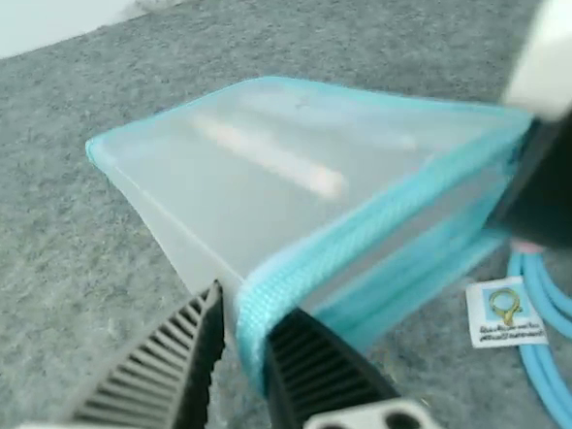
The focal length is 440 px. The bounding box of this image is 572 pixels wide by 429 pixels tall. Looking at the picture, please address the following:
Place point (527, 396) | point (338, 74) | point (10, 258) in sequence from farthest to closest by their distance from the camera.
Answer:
point (338, 74)
point (10, 258)
point (527, 396)

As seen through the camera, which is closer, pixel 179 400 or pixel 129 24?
pixel 179 400

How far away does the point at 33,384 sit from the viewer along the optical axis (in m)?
0.197

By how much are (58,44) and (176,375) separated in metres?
0.377

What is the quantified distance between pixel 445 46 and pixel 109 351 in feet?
0.945

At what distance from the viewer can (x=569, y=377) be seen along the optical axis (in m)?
0.176

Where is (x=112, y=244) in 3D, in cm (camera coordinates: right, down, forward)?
(-9.5, 1.6, 24.0)

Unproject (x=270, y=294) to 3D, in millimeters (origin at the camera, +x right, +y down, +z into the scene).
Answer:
(-4, 19, 104)

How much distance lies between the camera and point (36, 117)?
0.315 meters

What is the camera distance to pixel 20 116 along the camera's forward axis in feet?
1.041

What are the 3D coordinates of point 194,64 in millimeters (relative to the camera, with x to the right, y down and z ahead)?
(-70, -114, 333)

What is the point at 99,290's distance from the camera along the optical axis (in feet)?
0.731

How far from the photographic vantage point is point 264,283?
4.15 inches

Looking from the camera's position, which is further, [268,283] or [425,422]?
[268,283]

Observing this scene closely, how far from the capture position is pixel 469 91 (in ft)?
0.925

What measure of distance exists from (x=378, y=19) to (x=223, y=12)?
13.0cm

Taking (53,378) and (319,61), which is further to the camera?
(319,61)

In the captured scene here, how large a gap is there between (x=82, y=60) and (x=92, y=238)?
183 millimetres

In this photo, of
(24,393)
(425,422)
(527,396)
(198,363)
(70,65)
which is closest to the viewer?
(425,422)

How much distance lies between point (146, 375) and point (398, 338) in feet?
0.434

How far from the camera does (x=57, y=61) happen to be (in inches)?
13.99

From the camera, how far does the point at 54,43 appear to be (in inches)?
14.76
